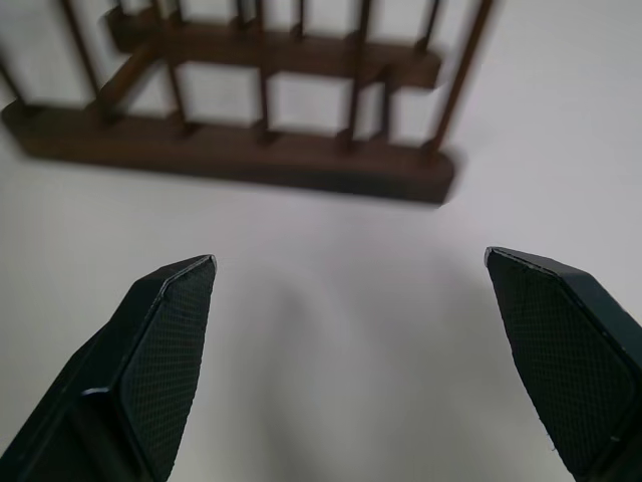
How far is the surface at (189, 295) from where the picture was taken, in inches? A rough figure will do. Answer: 3 in
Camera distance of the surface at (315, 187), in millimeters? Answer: 197 mm
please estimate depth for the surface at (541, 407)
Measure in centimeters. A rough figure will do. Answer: 8 cm
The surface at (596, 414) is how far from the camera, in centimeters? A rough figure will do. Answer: 6 cm
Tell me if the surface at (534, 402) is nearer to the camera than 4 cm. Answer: no
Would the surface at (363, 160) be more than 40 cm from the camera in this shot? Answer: no
